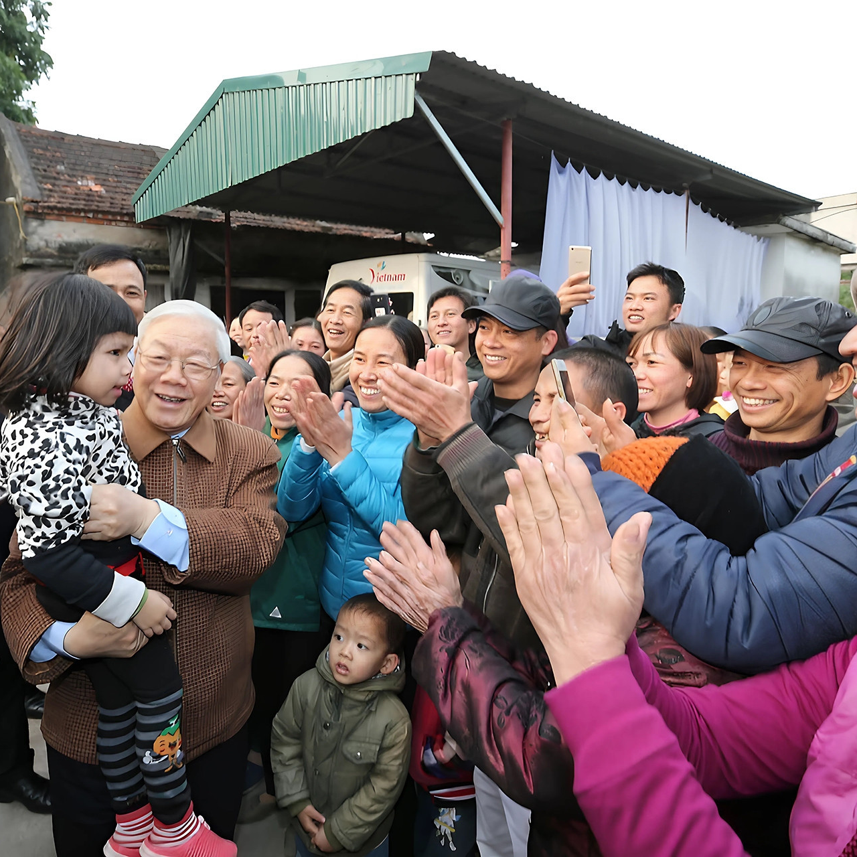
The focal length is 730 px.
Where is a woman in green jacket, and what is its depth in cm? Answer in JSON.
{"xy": [287, 574], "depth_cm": 180.4}
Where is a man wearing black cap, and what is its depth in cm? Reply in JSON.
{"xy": [785, 380], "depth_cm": 131.6}
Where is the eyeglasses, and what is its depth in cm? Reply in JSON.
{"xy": [185, 366], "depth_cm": 132.1}
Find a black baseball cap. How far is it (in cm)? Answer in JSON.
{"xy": [790, 331], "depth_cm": 131.7}
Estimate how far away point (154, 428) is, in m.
1.354
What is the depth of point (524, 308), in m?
1.640
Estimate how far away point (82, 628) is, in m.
1.208
